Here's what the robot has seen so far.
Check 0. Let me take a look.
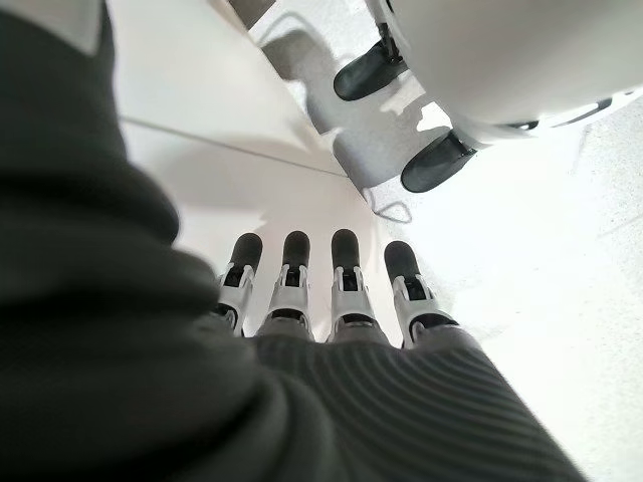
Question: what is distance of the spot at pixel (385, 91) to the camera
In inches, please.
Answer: 21

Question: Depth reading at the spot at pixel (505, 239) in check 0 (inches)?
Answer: 20

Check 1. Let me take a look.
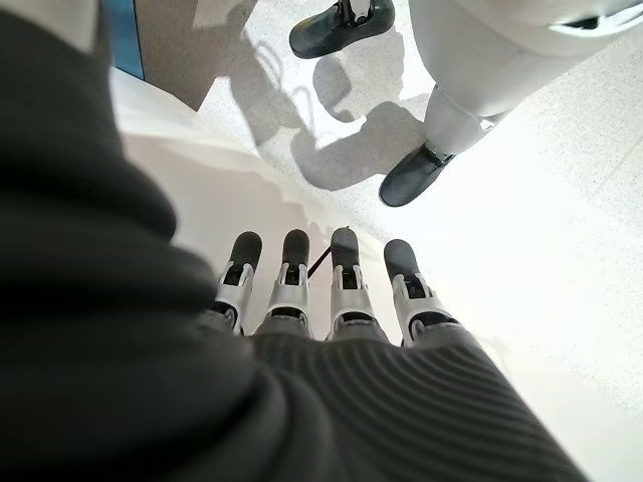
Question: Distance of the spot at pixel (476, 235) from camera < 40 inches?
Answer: Yes

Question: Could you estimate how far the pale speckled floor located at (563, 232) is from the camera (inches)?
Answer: 19

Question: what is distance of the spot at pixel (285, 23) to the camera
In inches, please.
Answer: 22

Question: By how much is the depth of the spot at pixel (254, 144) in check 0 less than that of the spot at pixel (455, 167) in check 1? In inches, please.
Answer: 10

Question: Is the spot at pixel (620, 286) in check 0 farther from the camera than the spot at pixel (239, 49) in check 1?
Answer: No

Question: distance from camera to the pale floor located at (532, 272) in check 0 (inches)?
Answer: 19

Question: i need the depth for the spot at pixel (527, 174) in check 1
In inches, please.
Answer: 20

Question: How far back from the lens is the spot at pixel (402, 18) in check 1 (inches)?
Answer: 20

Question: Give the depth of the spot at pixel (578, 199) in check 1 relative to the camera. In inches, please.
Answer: 19

